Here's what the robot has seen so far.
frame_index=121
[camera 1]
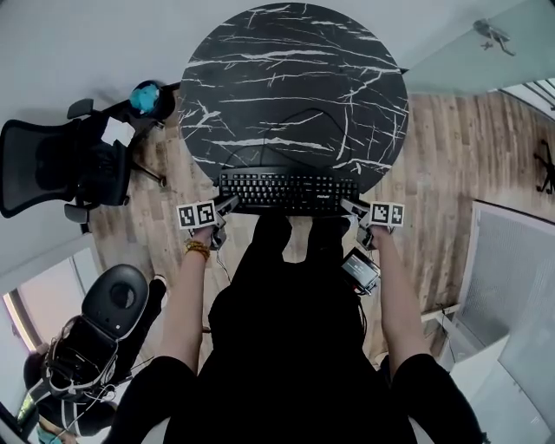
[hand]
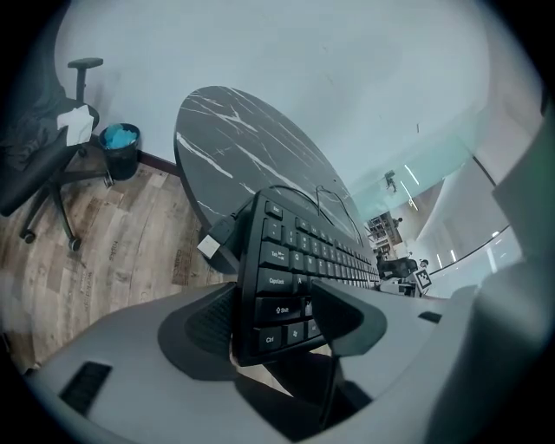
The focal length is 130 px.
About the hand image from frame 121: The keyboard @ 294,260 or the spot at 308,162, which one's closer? keyboard @ 294,260
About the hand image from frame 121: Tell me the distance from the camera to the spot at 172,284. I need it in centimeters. 54.2
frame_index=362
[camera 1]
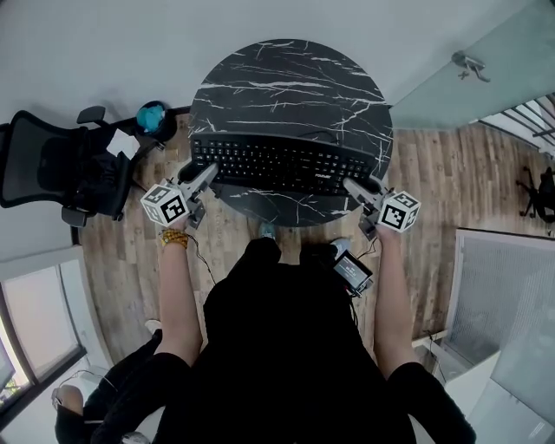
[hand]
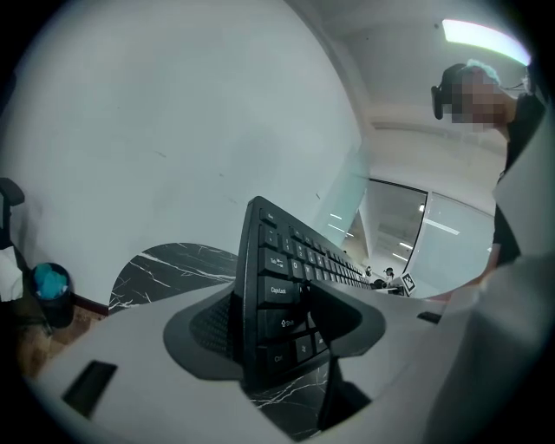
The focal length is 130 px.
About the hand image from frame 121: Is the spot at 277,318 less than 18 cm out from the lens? yes
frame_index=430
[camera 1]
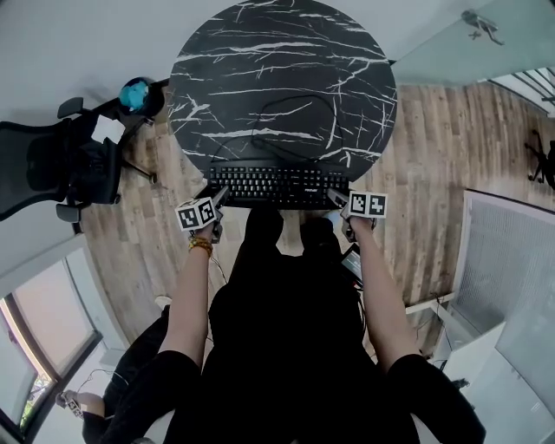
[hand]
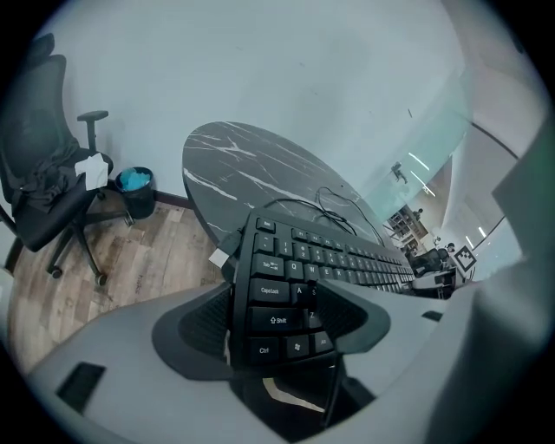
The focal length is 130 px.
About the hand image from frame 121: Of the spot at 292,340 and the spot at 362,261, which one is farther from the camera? spot at 362,261
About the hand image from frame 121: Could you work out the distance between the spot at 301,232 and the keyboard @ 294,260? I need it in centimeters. 3.1
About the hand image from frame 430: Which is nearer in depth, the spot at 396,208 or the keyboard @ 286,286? keyboard @ 286,286
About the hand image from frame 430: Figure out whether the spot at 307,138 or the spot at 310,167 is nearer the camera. spot at 310,167
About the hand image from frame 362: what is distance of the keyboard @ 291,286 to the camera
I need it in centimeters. 10.5
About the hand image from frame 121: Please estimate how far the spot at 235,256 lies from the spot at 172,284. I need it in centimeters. 74.8
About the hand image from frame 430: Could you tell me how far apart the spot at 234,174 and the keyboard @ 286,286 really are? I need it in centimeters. 17.4
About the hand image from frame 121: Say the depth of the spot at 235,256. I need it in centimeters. 9.8
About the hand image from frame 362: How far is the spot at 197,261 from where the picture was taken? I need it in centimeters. 47.2
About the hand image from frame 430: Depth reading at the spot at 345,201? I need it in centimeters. 41.1
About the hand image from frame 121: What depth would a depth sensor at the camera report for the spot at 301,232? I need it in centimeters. 13.2
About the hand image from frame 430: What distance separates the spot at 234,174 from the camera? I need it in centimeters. 19.5
